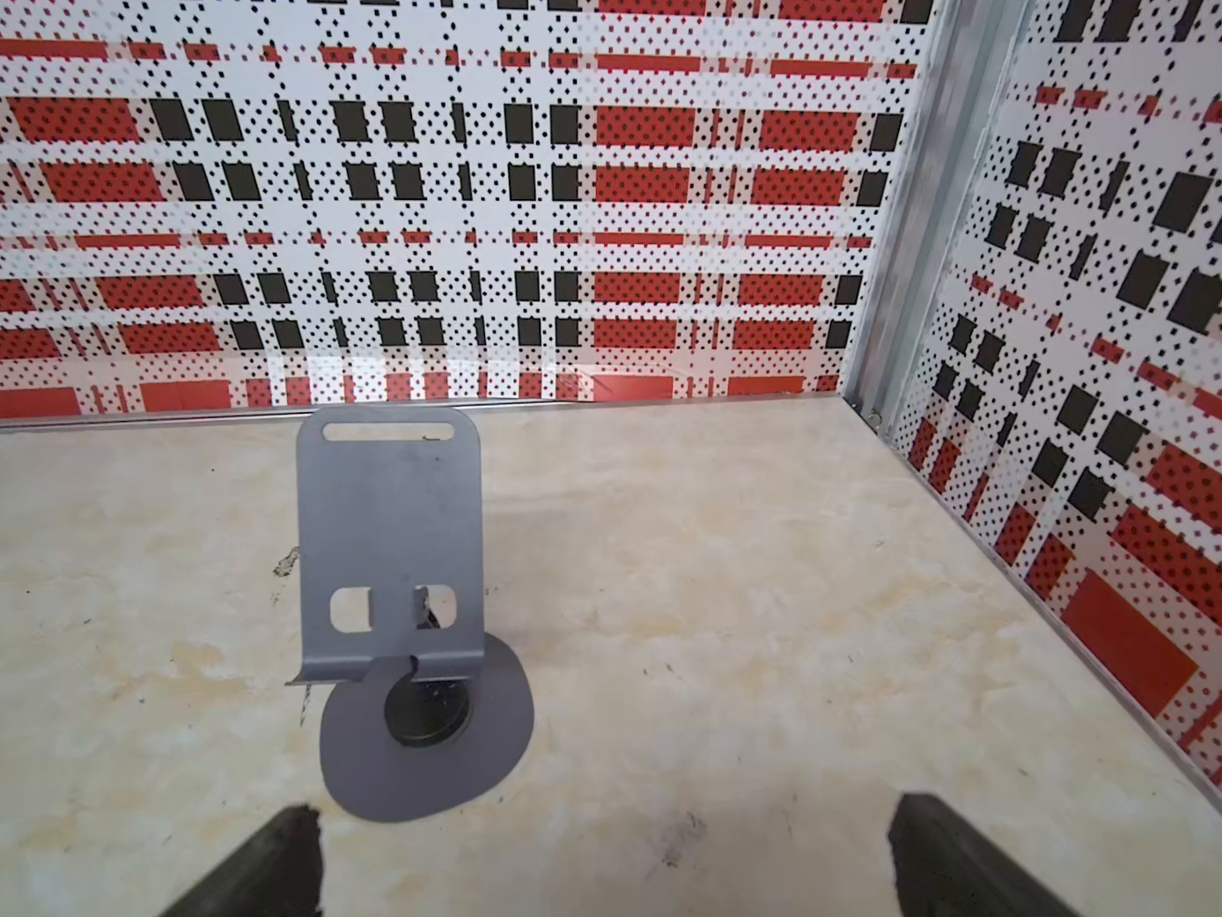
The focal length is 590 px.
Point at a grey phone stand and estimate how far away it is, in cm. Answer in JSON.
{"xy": [429, 706], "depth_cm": 23.9}
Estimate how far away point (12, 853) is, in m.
0.200
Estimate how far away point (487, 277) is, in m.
0.456
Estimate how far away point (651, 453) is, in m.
0.405
